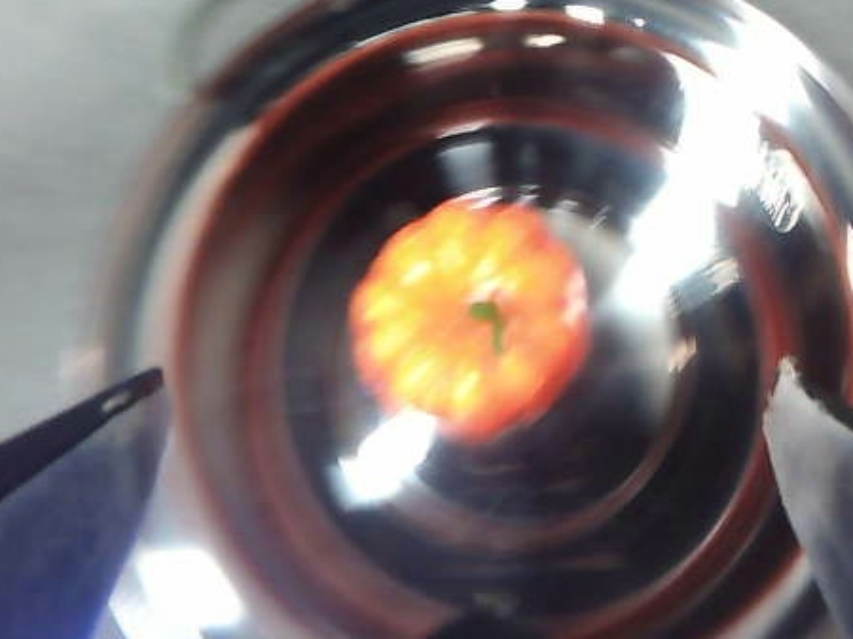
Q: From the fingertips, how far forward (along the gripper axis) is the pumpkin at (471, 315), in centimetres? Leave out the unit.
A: 12.3
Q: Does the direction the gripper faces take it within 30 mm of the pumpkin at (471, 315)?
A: nope
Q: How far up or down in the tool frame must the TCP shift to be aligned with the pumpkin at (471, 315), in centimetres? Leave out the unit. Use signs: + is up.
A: -5.0
